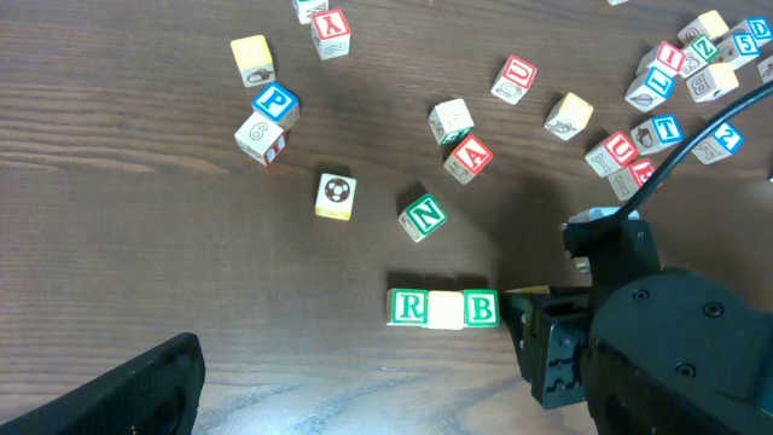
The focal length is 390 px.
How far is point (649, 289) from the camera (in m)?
0.180
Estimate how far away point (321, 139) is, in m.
0.370
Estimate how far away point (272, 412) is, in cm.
30.8
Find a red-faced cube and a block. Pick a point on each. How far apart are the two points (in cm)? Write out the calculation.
Red-faced cube: at (471, 156), depth ≈ 35.7 cm
Block: at (250, 47), depth ≈ 34.7 cm
Offset across the image ≈ 22.0 cm
Depth offset = 35.7 - 34.7 = 1.0 cm
Distance = sqrt(offset across the image^2 + depth offset^2) = sqrt(22.0^2 + 1.0^2) = 22.0 cm
